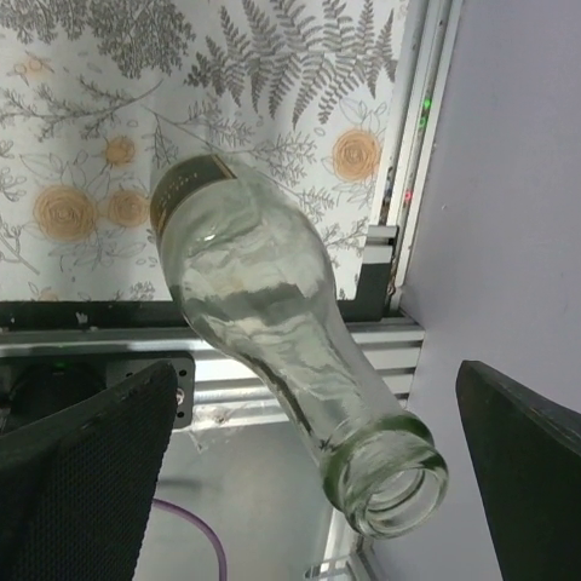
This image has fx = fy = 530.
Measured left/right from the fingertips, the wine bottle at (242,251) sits 3 cm to the left.
